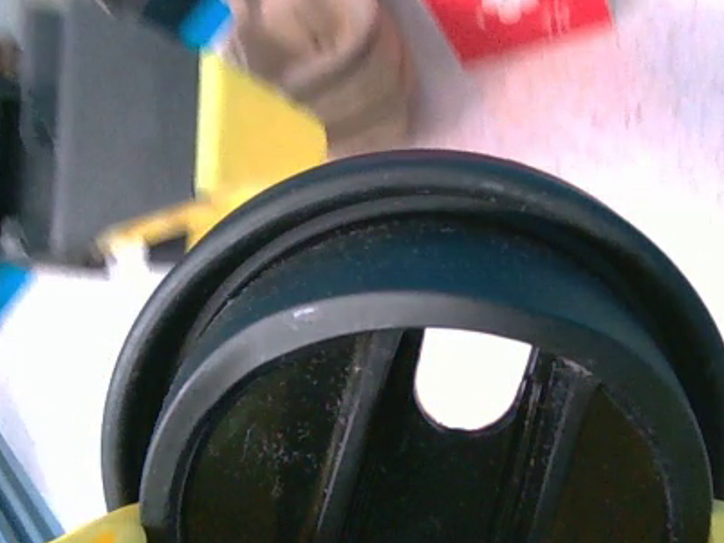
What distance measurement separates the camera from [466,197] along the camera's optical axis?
3.30 inches

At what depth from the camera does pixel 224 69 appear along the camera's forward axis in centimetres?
17.2

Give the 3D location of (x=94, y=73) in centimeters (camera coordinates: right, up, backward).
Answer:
(-6.2, 4.6, -17.1)

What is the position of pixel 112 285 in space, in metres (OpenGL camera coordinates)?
(-0.205, -0.012, -0.603)

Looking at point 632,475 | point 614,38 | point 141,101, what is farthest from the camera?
point 614,38

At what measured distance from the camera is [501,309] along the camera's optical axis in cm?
7.0

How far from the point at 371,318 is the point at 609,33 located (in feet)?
1.45

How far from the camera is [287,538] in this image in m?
0.09

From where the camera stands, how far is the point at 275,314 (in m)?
0.07

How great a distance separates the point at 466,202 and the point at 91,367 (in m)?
0.54

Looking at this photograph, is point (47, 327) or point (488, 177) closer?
point (488, 177)

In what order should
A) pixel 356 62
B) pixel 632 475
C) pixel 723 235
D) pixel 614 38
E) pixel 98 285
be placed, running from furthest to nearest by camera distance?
pixel 98 285 > pixel 614 38 > pixel 356 62 > pixel 723 235 > pixel 632 475

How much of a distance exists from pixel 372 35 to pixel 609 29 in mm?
158

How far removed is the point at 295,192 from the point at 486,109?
41.5 cm

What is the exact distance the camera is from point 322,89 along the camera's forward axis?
0.43 m

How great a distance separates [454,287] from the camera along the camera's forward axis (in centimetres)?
7.1

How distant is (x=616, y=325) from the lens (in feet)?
0.24

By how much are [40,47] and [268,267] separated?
0.12 m

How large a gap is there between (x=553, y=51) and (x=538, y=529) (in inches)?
17.37

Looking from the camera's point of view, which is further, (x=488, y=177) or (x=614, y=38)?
(x=614, y=38)

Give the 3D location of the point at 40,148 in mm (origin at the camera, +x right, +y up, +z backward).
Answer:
(-79, 30, -181)

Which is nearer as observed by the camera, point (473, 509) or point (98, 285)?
point (473, 509)

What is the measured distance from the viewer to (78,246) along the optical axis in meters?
0.17
